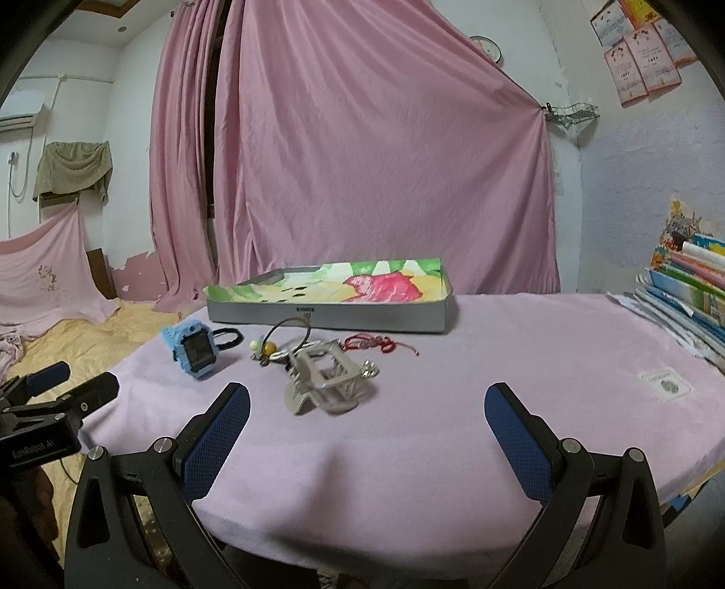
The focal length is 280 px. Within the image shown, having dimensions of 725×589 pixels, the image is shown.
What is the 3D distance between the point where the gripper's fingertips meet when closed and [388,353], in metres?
0.147

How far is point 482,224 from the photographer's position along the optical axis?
1.050 metres

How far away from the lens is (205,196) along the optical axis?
4.269 feet

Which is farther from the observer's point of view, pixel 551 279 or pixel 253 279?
pixel 551 279

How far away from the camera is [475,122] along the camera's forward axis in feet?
3.055

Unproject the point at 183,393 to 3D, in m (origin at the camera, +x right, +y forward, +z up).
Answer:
(-0.169, 0.210, -0.082)

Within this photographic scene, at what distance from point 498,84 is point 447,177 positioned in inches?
21.12

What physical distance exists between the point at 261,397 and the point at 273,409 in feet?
0.069

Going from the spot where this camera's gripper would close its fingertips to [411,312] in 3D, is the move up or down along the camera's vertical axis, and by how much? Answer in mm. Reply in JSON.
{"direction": "up", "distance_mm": 29}

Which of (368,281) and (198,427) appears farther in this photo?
(368,281)

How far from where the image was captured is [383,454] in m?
0.153

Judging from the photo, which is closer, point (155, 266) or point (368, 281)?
point (368, 281)

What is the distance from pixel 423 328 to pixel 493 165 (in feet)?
3.387

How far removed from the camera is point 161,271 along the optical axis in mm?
1576

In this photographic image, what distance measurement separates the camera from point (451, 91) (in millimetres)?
893

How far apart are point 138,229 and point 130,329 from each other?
81.3 centimetres

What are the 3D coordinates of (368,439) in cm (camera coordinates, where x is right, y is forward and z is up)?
(0.2, 16.7, -8.7)

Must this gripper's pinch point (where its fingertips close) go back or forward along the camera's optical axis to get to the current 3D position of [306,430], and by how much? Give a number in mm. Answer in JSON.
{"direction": "forward", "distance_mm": 48}

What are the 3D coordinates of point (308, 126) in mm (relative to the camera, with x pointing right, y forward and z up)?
(-247, 1033, 795)

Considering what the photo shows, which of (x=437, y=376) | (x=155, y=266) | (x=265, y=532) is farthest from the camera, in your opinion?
(x=155, y=266)

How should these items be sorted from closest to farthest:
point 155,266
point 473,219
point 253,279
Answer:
point 253,279
point 473,219
point 155,266

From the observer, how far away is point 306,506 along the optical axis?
0.117 meters

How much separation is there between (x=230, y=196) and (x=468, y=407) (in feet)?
4.261

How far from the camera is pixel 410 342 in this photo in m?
0.294

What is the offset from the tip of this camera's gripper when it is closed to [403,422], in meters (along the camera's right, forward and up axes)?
(0.026, 0.052, -0.045)

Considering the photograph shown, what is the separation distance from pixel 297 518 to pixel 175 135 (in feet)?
6.209

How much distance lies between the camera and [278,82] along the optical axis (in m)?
0.954
